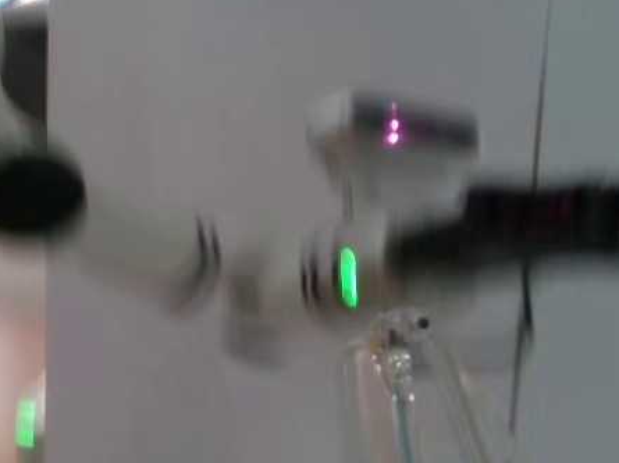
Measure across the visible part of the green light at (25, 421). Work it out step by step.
Physical size ~ 11.2 cm
Endpoints: (24, 446), (27, 401)
Size in the image = sqrt((27 - 24)**2 + (446 - 401)**2) = 45 px
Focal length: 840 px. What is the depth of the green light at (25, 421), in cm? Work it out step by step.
Depth = focal length * physical size / size in the image = 840 * 11.2 / 45 = 209.1 cm
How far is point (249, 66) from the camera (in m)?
0.69
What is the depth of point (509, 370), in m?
0.67
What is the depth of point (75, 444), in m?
0.74
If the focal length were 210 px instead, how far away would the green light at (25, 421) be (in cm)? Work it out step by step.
Depth = focal length * physical size / size in the image = 210 * 11.2 / 45 = 52.3 cm
